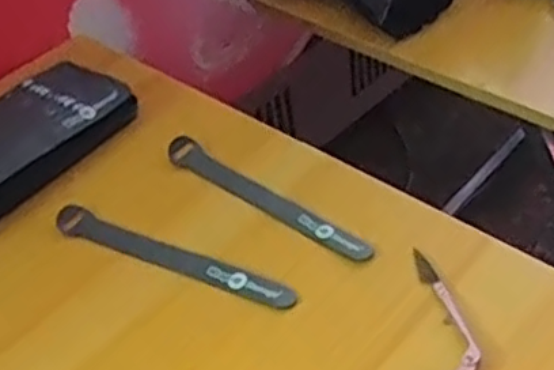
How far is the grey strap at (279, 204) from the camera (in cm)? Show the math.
Edge pixels: (170, 145), (373, 257)
Physical size ≈ 17.2 cm
Size in pixels = √((373 - 170)² + (257 - 145)²) = 232 px
Focal length ≈ 790 px
Distance from the camera = focal length × physical size / size in pixels = 790 × 17.2 / 232 = 58.6 cm
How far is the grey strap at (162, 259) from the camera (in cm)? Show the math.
Edge pixels: (57, 214), (298, 300)
Physical size ≈ 17.9 cm
Size in pixels = √((298 - 57)² + (300 - 214)²) = 256 px
Distance from the camera = focal length × physical size / size in pixels = 790 × 17.9 / 256 = 55.2 cm
